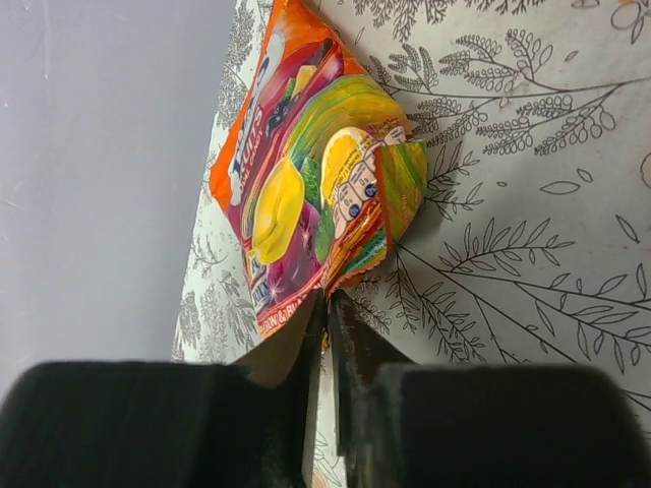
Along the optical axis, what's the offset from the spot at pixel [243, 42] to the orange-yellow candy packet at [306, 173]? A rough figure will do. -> -12 cm.
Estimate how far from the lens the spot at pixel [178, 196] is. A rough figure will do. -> 38 cm.
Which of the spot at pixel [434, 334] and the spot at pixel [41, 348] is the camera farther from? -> The spot at pixel [41, 348].
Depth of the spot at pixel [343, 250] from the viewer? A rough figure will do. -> 13 cm.
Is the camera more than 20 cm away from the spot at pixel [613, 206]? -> No.
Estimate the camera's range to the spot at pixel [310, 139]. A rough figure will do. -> 14 cm.
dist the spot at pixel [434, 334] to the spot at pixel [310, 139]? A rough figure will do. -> 8 cm.
